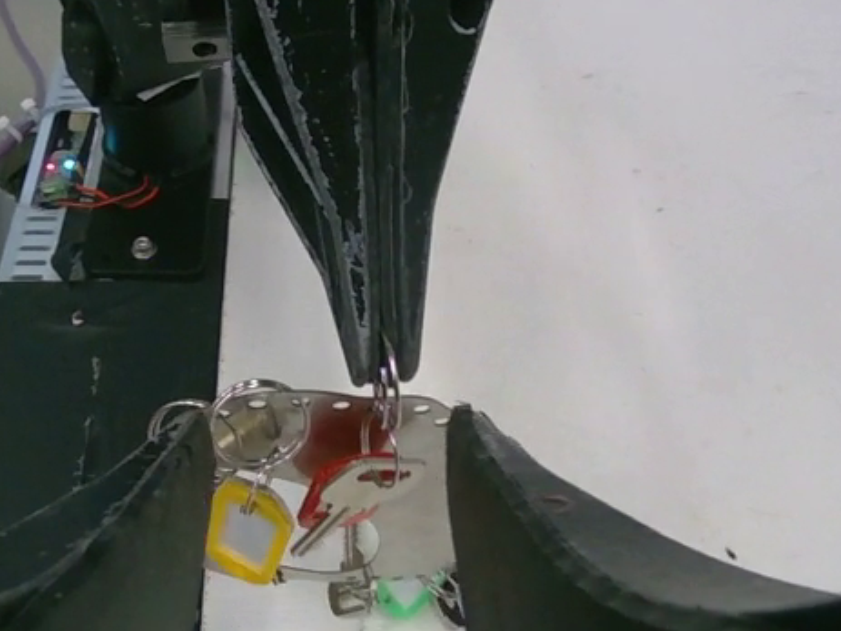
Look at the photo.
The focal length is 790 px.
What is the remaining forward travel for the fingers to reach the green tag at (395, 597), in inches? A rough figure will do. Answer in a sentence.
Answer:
Projected onto the approach axis, the distance from the fingertips to the green tag at (395, 597) comes to 2 inches.
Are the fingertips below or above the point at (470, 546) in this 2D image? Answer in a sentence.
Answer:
In the 2D image, the fingertips are above the point at (470, 546).
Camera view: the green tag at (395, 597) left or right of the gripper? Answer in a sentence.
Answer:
Aligning the TCP with the green tag at (395, 597) requires a shift to the right.
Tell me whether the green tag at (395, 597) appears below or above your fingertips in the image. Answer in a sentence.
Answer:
The green tag at (395, 597) appears below the fingertips in the image.
